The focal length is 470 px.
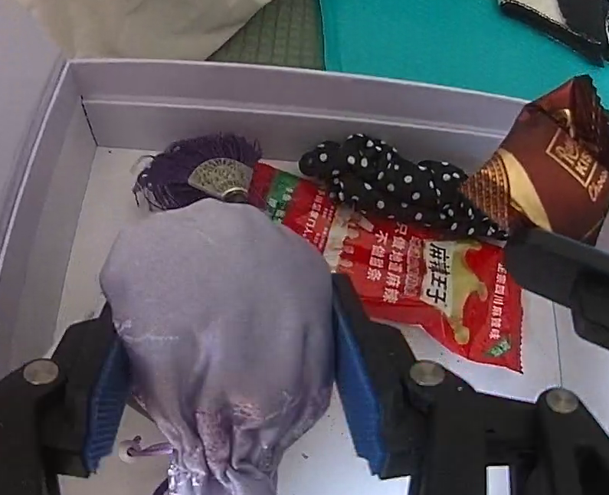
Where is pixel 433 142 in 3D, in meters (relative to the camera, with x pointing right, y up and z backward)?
(0.065, 0.049, -0.224)

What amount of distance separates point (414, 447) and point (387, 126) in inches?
6.57

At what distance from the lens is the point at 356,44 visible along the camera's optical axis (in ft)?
0.942

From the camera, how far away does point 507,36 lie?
329mm

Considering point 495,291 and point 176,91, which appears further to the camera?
point 495,291

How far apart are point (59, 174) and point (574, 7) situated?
16.93 inches

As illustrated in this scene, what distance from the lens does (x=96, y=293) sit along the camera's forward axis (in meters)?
0.198

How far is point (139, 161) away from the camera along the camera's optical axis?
22.5 centimetres

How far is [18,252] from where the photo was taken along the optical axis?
14.7cm

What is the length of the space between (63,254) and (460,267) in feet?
0.599

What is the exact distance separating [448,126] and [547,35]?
228 mm

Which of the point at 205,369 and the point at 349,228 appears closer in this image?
the point at 205,369

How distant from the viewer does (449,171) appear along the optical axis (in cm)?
21.3

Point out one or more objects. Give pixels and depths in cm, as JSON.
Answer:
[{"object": "glossy red plastic snack packet", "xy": [433, 290], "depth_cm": 20.4}, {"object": "matt lilac cardboard box", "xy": [27, 198], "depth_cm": 15.0}, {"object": "pouch", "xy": [219, 336], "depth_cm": 10.1}]

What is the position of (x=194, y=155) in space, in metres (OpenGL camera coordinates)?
(-0.051, 0.042, -0.209)

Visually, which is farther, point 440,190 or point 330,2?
point 330,2

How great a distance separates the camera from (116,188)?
217mm

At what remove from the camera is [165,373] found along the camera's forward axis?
0.097 m
